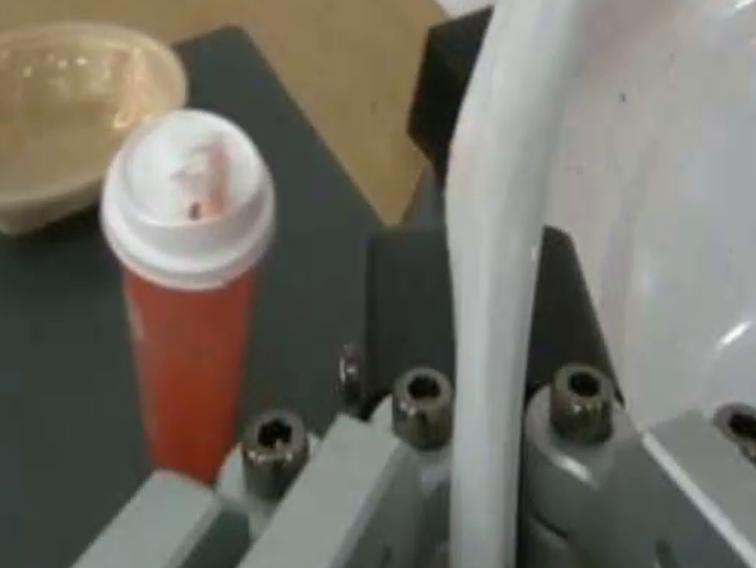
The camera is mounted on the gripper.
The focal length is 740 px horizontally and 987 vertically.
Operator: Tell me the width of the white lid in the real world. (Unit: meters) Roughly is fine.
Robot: 0.09 m
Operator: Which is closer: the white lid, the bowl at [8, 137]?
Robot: the white lid
